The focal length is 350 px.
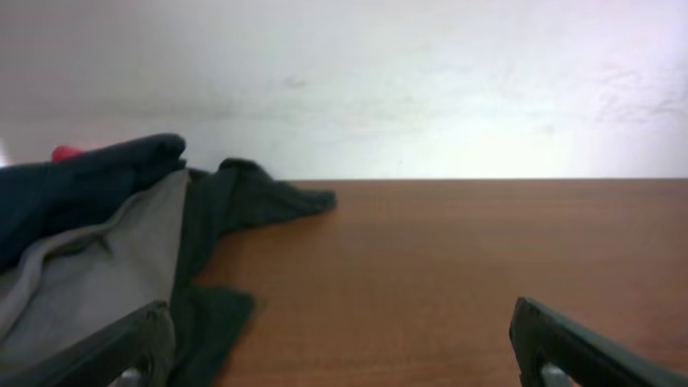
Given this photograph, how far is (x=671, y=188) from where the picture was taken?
634mm

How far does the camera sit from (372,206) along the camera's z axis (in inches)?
21.40

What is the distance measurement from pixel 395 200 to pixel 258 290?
279 mm

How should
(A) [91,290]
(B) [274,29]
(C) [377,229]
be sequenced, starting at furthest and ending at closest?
(B) [274,29] > (C) [377,229] > (A) [91,290]

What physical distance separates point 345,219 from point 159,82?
0.371 m

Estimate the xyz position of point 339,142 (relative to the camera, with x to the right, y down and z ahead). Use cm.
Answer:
(-1.1, -9.1, 61.3)

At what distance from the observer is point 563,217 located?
0.530 meters

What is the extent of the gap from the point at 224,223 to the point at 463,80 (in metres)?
0.438

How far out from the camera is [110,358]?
7.0cm

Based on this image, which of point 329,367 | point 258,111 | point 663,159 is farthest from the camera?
point 663,159

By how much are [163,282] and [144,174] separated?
13.7 cm

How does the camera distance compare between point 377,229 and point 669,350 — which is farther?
point 377,229

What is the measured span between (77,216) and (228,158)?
0.950 feet

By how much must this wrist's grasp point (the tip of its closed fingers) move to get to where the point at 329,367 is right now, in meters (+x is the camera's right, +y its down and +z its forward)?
(-0.012, 0.111, 0.195)

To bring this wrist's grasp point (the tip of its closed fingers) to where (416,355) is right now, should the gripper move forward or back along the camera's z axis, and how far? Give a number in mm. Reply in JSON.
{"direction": "forward", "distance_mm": 209}

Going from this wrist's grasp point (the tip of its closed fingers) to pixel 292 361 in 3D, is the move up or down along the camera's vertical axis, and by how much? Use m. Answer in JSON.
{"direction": "down", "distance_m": 0.108}

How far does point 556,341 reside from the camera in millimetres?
75

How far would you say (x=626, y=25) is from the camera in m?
0.552

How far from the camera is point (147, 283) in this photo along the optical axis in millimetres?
276

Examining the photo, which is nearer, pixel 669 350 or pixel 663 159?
pixel 669 350

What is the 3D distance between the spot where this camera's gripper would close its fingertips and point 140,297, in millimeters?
233

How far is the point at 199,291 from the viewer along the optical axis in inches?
12.89

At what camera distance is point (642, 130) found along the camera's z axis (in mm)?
631

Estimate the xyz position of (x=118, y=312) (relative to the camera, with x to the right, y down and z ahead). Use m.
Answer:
(-0.163, 0.085, 0.248)

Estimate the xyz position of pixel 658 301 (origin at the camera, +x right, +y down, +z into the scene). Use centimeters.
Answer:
(33.4, 11.5, 36.9)

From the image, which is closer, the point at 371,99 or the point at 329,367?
the point at 329,367

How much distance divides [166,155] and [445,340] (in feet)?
1.177
